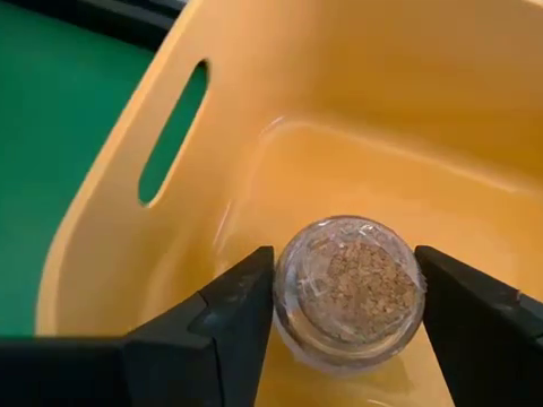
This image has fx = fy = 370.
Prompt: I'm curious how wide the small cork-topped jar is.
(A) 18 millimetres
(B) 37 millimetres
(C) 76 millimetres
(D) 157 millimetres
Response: B

